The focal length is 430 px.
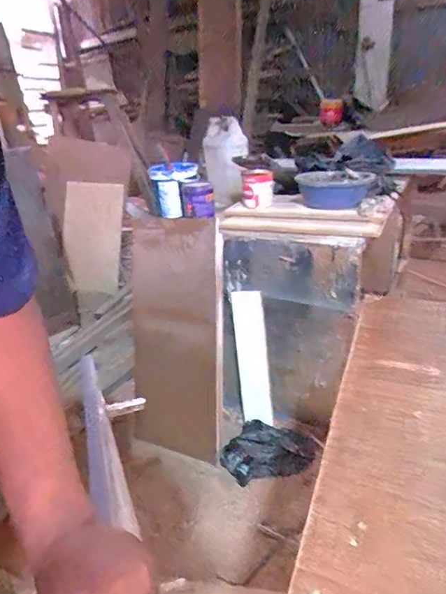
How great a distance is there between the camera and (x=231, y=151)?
166.5cm

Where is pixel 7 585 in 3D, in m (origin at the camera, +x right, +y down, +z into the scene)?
(-0.585, 0.783, 1.153)

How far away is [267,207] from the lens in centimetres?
152.1

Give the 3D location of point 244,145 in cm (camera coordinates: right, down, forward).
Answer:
(8.5, -60.1, 168.6)

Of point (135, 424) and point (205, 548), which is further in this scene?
point (135, 424)

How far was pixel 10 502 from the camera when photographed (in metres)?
0.36

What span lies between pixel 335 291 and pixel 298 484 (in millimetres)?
613

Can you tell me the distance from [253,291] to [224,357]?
0.29m

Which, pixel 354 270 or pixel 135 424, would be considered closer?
pixel 354 270

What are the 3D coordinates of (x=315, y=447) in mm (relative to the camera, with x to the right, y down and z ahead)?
(315, 512, 1445)

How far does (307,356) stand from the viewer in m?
1.48

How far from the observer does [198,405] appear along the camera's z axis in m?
1.47

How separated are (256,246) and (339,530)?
1.14m

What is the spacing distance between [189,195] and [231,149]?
0.29 m

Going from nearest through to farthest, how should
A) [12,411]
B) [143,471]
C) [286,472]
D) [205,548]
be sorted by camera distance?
[12,411] → [205,548] → [286,472] → [143,471]

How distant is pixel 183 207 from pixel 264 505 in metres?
1.03

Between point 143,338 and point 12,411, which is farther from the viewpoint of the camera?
point 143,338

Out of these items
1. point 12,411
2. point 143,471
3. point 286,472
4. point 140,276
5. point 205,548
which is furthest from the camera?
point 140,276

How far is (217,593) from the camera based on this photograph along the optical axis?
109.0cm

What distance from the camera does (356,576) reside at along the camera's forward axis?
286 millimetres

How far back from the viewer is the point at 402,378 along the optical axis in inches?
18.49

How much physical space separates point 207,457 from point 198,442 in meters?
0.06

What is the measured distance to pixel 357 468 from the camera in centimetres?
36.0
